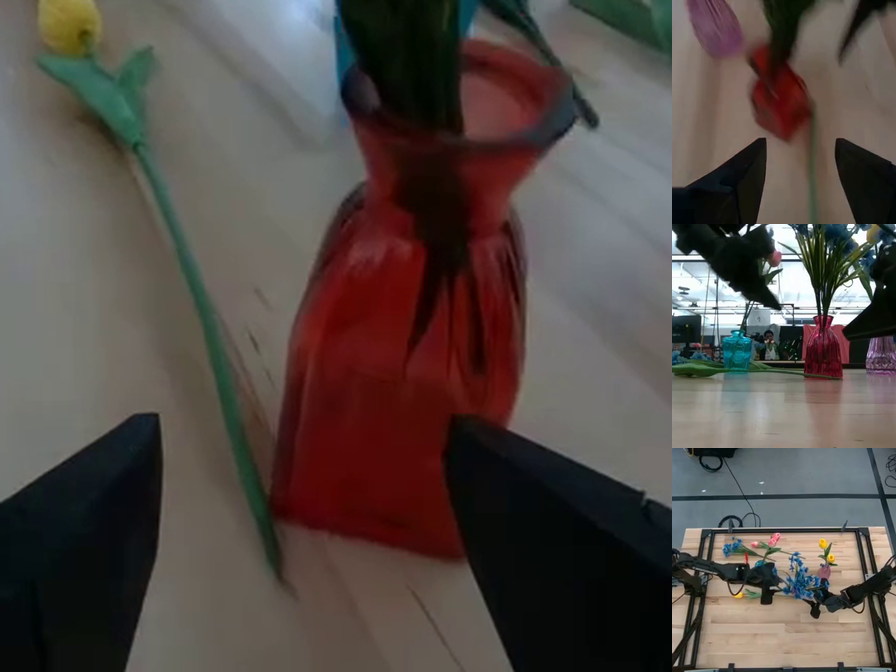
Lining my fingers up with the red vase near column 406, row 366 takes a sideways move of 1.9 cm to the right.
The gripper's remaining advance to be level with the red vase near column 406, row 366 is 2.2 cm.
